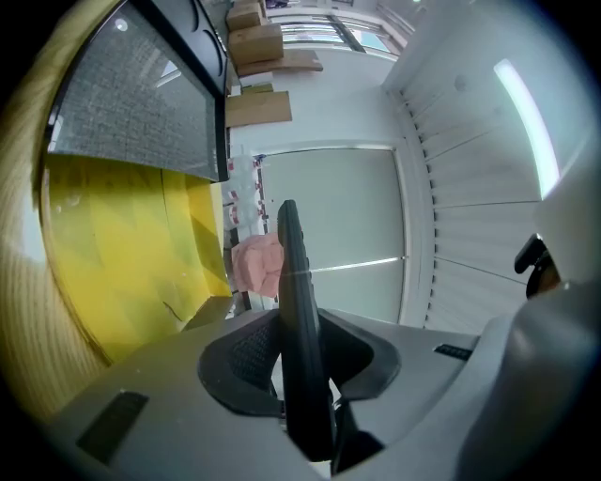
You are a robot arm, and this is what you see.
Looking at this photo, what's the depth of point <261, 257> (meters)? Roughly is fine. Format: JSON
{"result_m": 1.5}

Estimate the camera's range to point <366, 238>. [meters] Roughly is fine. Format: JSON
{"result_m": 1.9}

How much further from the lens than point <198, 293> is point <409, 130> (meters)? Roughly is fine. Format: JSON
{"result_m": 1.3}

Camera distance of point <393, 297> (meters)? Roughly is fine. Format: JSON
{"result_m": 1.9}

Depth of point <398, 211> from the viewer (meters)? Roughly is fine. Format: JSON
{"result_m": 1.8}

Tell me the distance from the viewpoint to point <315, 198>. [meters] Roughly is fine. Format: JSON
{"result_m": 1.8}

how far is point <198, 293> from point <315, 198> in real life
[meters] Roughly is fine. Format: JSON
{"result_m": 1.8}

